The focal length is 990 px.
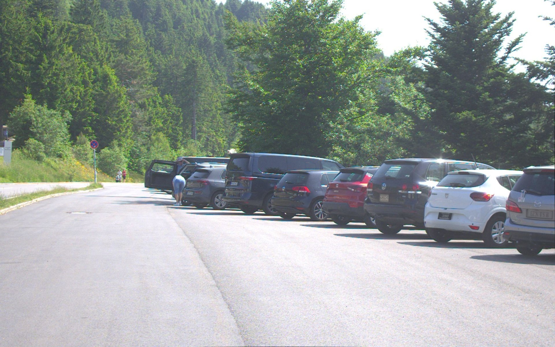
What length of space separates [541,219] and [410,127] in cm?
2081

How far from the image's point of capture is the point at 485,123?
3119cm

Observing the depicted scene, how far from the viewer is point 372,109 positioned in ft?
136

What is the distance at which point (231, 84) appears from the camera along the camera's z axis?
51554 mm

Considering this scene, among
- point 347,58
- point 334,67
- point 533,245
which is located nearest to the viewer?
point 533,245

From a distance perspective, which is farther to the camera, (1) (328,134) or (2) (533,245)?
(1) (328,134)

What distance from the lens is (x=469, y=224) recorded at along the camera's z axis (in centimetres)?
1859

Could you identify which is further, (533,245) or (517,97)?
(517,97)

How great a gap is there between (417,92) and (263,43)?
1572cm

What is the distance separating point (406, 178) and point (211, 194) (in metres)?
12.9

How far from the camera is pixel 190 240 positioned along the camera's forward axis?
17.9 meters

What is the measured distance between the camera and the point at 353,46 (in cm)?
4054

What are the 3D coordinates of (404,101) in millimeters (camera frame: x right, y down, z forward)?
(4717, -2492, 36308)

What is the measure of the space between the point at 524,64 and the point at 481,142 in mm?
2928

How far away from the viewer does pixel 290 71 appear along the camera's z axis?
138ft

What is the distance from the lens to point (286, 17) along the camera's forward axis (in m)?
41.0

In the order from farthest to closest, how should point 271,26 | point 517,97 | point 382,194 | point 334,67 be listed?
point 271,26 → point 334,67 → point 517,97 → point 382,194

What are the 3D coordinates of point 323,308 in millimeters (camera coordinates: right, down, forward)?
(492, 1409, 10137)

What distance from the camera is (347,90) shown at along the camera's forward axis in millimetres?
40324

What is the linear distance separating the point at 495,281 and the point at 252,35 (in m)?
38.1

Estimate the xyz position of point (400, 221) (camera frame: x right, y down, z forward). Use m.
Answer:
(2.68, 1.09, 21.28)

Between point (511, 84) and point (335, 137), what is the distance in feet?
30.5

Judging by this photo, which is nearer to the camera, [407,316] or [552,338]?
[552,338]
